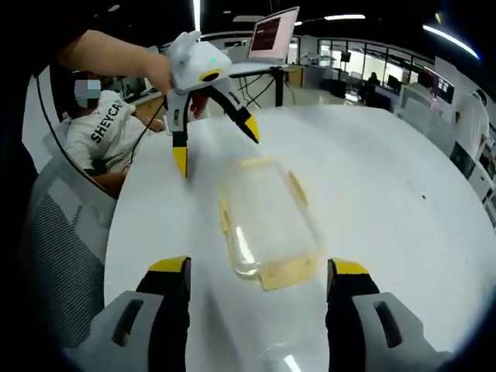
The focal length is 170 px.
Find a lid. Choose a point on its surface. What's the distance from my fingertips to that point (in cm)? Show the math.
Where the fingertips would meet: pixel (267, 256), depth ~ 12.8 cm
Lid: pixel (273, 239), depth ~ 18.4 cm
Forward = object depth - fingertip depth = 18.4 - 12.8 = 5.6 cm
Right of the fingertips ~ 1.1 cm
Down from the fingertips ~ 0.4 cm
Distance = sqrt(forward**2 + right**2 + down**2) = sqrt(5.6**2 + 1.1**2 + 0.4**2) = 5.7 cm
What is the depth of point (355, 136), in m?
0.36
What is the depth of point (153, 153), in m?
0.35
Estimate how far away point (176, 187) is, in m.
0.26
